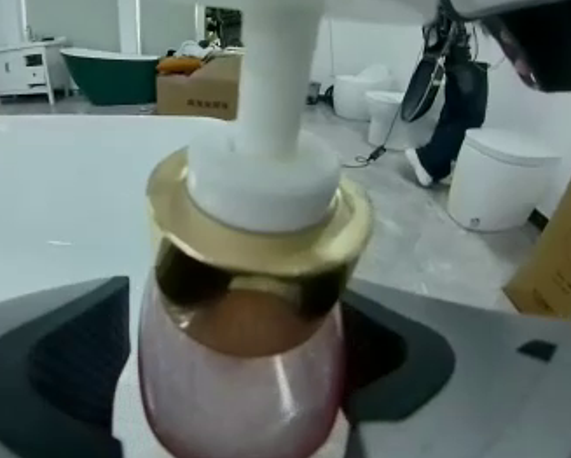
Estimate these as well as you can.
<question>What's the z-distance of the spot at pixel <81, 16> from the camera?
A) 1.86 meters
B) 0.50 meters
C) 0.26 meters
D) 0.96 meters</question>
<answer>A</answer>
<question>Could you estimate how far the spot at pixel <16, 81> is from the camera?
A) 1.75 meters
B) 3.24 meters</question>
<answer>A</answer>
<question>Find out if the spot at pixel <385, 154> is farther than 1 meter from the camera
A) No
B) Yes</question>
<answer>B</answer>
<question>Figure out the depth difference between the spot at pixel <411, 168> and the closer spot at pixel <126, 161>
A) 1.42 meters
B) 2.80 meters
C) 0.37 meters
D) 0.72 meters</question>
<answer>A</answer>
